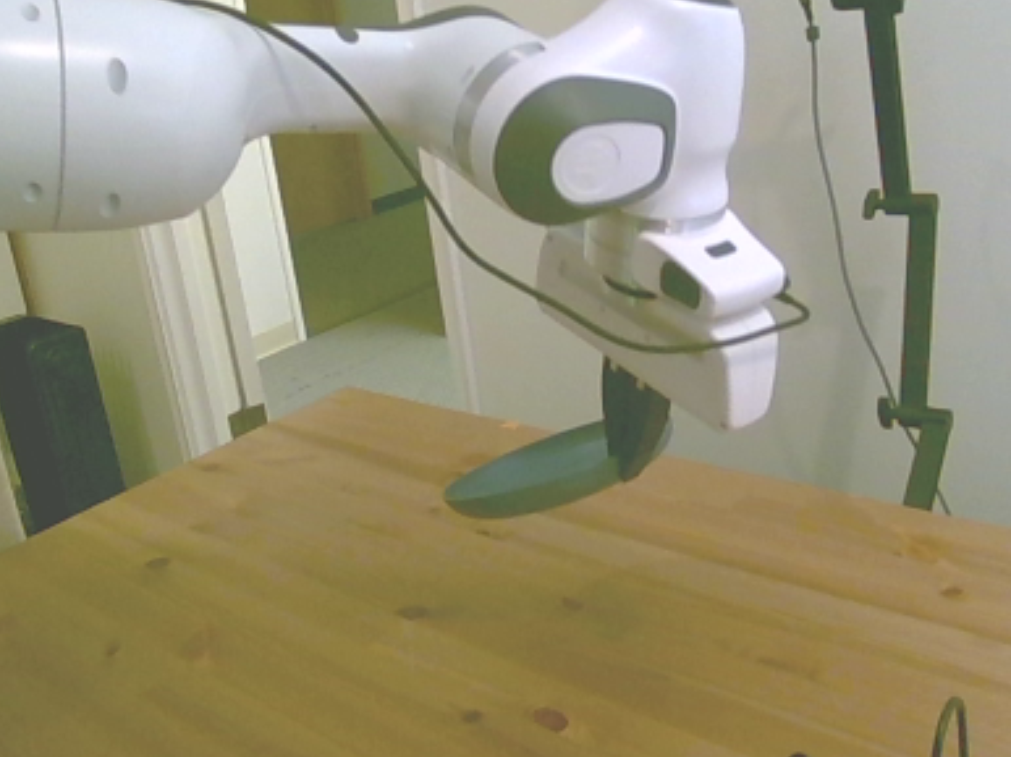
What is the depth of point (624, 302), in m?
0.670
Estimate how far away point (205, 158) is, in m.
0.442
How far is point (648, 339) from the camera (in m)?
0.655
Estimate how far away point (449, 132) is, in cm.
57.2
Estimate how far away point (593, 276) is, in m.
0.691
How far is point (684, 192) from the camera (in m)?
0.596
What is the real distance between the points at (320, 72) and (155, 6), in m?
0.143
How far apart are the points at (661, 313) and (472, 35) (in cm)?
20.6
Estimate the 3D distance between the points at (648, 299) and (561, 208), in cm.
13.3
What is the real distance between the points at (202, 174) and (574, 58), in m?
0.201
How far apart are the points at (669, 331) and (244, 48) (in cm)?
30.6
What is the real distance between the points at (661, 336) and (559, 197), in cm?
15.1
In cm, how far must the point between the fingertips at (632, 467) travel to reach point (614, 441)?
2.7
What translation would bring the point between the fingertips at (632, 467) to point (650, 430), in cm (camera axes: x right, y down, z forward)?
0.8, -3.1, -3.2
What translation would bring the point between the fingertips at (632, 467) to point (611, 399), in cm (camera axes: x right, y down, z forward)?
-1.7, -5.1, -2.0
